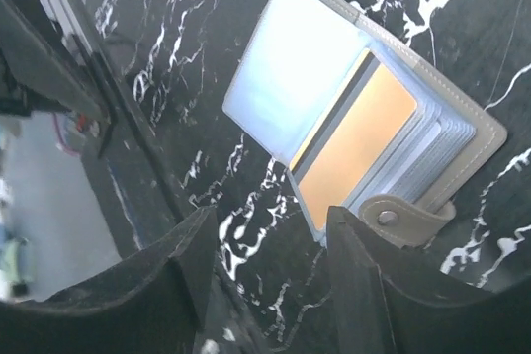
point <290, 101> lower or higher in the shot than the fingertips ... higher
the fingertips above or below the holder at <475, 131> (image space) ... below
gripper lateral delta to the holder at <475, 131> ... right: 97 millimetres
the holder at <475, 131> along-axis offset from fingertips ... 48 millimetres
